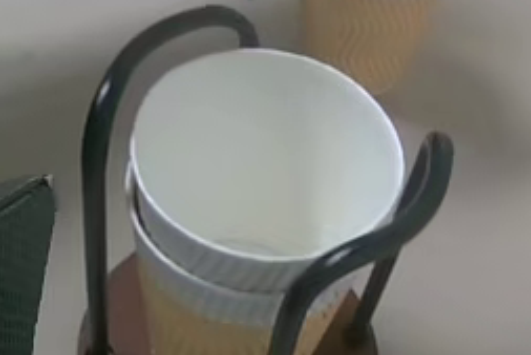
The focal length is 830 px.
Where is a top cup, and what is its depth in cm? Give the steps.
Pixel: (265, 156)
Edge pixels: (151, 234), (360, 89)
Span in pixels = sqrt((360 - 151)^2 + (234 - 89)^2) = 254 px
Physical span: about 7.0 cm
Distance = focal length * physical span / span in pixels = 830 * 7.0 / 254 = 22.9 cm
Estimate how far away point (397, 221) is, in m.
0.187
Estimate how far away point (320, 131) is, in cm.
23.5
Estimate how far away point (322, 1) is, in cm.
36.3
